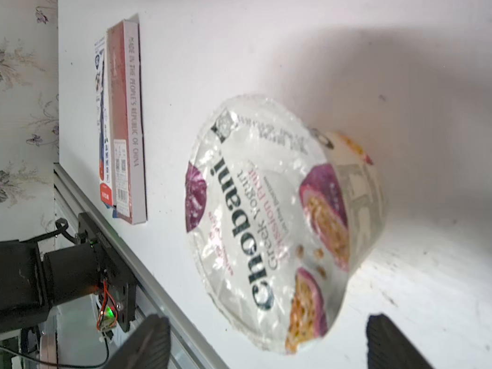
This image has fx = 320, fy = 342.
To aim the arm at the yogurt cup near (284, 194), jog it 1 centimeter to the right and 3 centimeters up.
Along where the gripper points, the separation between its tips and the yogurt cup is 2 centimeters.
